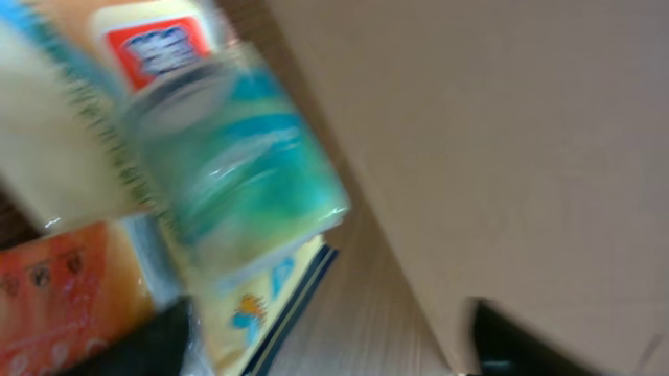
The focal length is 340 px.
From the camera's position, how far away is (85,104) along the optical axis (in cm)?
11.3

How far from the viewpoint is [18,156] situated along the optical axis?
100 millimetres

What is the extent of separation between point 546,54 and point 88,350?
0.307 m

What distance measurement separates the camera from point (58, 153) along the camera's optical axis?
0.107 m

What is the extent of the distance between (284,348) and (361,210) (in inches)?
6.76

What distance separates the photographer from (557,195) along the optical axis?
29.6cm

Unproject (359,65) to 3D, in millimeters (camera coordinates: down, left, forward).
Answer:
(-106, -24, 294)

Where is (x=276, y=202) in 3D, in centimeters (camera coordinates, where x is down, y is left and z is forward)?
(0.6, 2.2, 13.5)

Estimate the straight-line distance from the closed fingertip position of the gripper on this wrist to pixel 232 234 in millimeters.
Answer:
52

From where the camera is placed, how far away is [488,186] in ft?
1.025

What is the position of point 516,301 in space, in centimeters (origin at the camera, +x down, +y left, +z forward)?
(12.4, -20.2, 36.7)

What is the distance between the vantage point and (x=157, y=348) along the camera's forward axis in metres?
0.071

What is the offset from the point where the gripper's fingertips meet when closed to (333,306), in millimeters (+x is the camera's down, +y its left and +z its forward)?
(60, -2, 174)

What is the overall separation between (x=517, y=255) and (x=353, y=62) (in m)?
0.249

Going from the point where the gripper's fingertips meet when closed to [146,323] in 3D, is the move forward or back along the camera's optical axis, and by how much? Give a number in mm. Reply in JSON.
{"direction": "back", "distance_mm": 22}

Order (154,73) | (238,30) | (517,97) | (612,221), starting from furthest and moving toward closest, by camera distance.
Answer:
(612,221) > (517,97) > (238,30) > (154,73)

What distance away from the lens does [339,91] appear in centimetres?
31.2

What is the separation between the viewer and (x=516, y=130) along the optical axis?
0.280 metres

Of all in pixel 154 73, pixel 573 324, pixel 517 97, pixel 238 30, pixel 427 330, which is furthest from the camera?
pixel 427 330

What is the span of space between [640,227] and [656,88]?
121mm

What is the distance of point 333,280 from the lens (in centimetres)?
27.8

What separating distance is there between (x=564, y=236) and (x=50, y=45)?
0.380 m

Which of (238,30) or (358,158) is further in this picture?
(358,158)

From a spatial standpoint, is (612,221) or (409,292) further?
(409,292)

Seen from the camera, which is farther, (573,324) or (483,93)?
(573,324)

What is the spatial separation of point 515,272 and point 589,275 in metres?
0.063

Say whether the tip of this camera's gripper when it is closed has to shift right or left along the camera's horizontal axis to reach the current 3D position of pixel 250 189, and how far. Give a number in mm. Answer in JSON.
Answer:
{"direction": "left", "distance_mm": 31}
